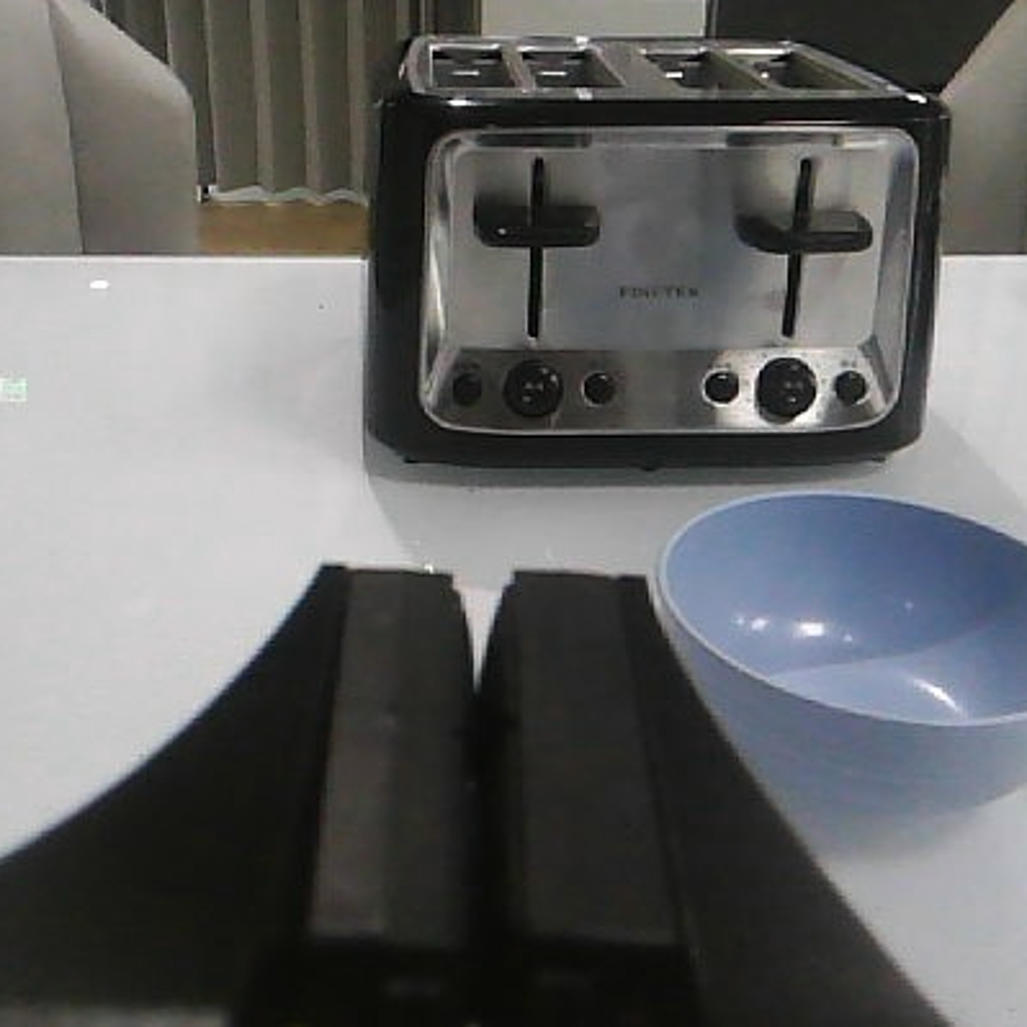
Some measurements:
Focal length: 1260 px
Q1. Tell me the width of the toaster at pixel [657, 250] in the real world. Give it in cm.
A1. 24.9 cm

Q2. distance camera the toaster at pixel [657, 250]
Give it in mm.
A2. 552 mm

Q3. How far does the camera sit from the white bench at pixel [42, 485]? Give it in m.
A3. 0.574 m

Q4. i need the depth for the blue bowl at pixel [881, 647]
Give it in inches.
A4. 17.4 in

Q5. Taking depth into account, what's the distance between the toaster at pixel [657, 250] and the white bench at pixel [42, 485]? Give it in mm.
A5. 296 mm

